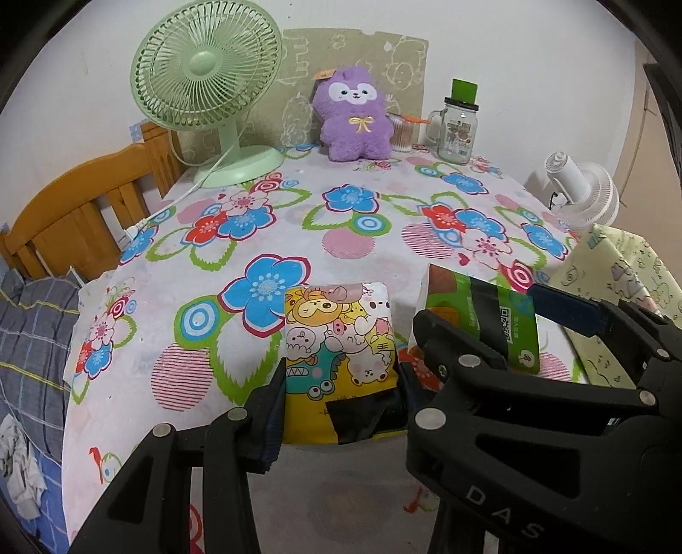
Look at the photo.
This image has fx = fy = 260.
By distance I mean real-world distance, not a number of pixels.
Operator: how far away is pixel (162, 275) from pixel (186, 406)
Robot: 159 mm
Operator: In this picture, how far from the camera is the cotton-swab cup at (402, 134)?
Robot: 464 mm
Operator: Depth check: is the green pack at (478, 315) in front of the purple plush toy at (354, 115) from the camera's point of view?
Robot: Yes
Operator: Along the viewing direction, how far away is pixel (536, 330)?
Robot: 118 mm
